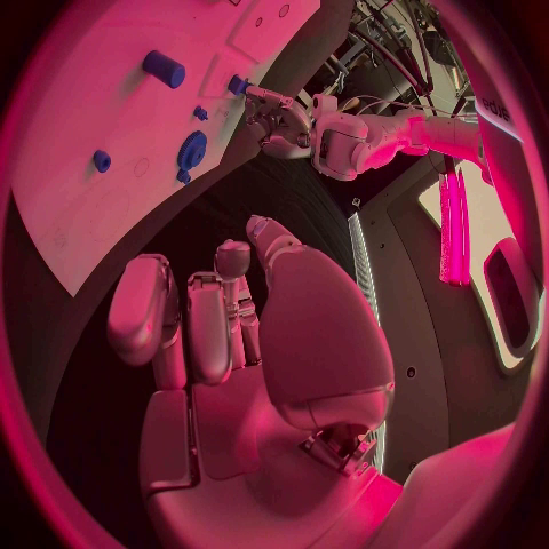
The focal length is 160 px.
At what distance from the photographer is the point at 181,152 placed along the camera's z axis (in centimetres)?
19.0

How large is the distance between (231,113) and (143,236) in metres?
0.264

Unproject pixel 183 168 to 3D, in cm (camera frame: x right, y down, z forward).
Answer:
(-14.7, -14.3, 21.2)

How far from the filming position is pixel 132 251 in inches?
8.96

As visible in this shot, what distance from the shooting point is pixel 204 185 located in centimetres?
36.2

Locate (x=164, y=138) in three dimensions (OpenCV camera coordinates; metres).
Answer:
(-0.140, -0.143, 0.144)

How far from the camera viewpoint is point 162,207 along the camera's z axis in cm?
25.5

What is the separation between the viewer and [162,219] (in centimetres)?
27.8

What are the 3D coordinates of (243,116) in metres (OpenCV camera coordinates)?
(-0.064, -0.296, 0.284)

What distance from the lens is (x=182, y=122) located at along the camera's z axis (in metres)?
0.152

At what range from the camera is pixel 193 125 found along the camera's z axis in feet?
0.577

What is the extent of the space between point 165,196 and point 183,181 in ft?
0.135

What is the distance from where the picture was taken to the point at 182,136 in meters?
0.172

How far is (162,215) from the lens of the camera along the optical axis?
0.271 metres
